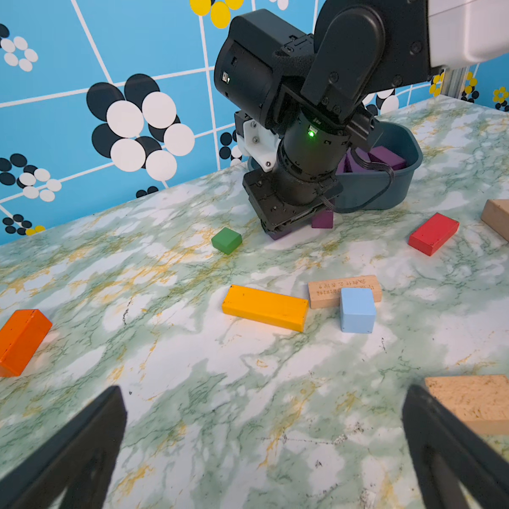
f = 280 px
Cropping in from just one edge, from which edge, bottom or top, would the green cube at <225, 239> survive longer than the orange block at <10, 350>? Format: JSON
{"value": "bottom"}
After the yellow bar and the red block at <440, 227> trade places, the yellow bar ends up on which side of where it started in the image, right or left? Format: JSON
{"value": "right"}
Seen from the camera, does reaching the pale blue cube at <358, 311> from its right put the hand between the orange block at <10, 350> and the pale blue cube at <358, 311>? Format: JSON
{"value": "no"}
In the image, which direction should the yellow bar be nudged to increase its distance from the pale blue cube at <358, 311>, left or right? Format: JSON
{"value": "left"}
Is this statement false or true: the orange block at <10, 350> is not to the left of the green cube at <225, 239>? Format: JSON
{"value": "false"}
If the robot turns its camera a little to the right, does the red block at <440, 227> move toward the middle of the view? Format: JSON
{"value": "yes"}
